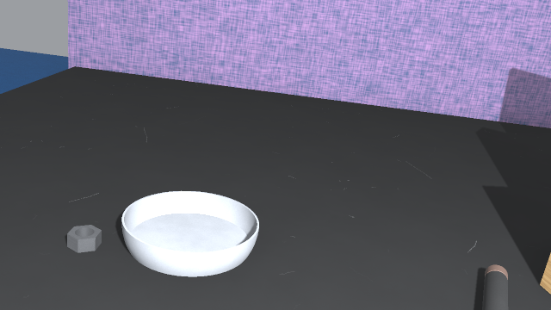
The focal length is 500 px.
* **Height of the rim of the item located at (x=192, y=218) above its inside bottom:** 1.7cm
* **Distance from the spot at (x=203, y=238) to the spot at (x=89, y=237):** 8.0cm
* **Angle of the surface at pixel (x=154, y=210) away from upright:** 16°
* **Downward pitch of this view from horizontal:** 19°
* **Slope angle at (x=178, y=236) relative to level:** 0°
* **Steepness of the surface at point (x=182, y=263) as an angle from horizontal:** 80°
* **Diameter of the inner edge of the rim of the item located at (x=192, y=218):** 9.4cm
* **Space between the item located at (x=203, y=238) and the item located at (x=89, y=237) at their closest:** 1.4cm
